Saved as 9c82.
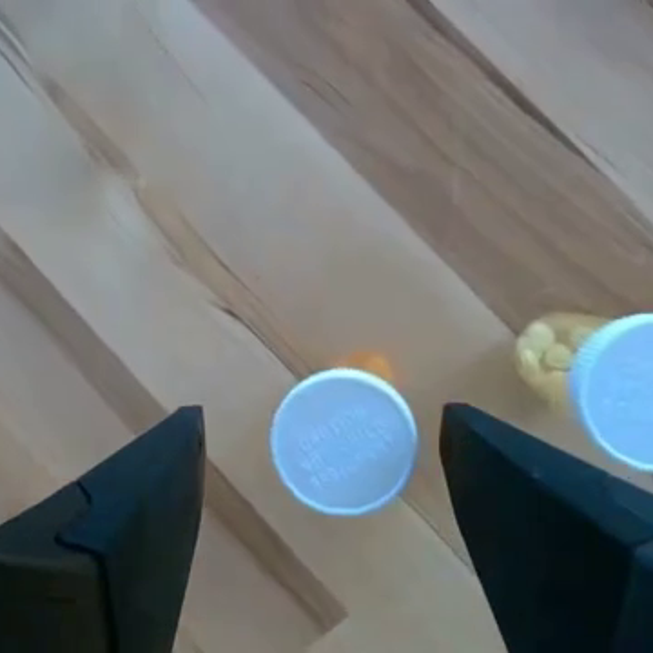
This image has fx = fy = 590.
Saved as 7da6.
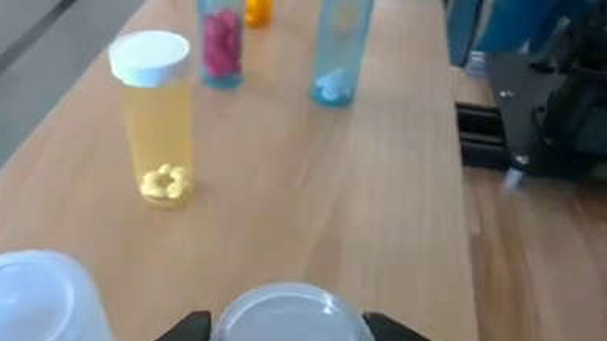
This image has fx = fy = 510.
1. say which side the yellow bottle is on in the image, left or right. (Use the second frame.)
left
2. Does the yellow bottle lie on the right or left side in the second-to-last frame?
right
